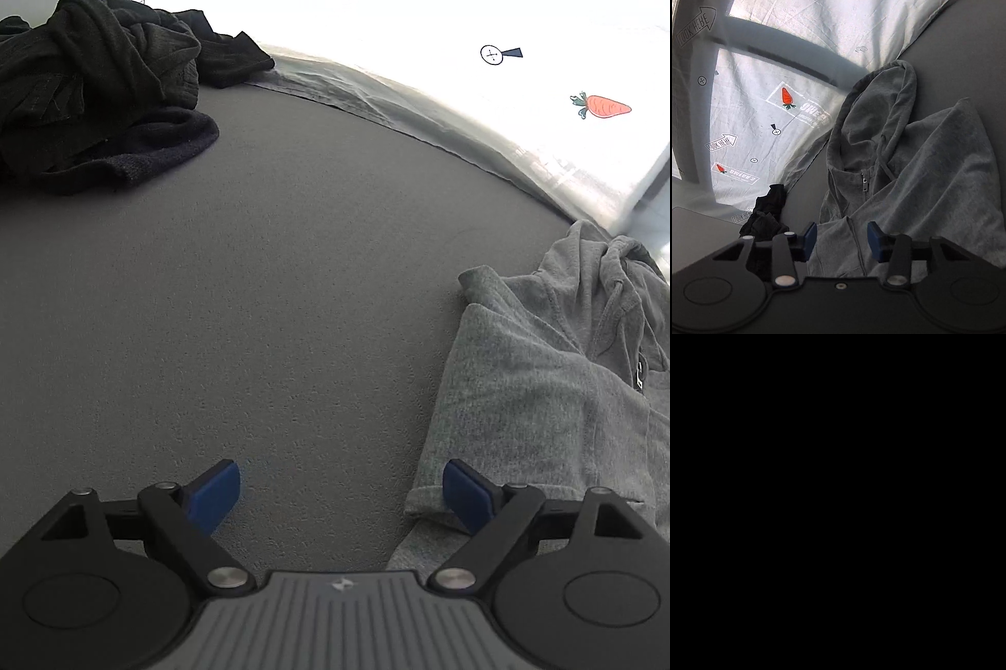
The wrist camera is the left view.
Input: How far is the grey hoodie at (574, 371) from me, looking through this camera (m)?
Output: 0.18 metres from the camera.
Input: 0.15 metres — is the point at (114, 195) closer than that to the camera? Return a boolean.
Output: False
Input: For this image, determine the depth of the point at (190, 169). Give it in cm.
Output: It's about 30 centimetres away.
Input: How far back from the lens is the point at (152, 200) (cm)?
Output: It's 27 centimetres away.
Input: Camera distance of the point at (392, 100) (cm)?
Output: I'd say 44 centimetres.
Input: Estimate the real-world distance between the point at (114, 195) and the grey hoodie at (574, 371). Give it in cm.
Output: Roughly 35 centimetres.
